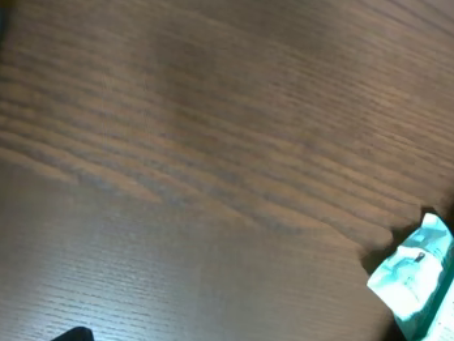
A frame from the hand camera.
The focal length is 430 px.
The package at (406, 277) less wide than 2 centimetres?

no

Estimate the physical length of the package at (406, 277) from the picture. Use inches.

3.2 inches

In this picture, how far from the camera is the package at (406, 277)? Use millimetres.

322 millimetres

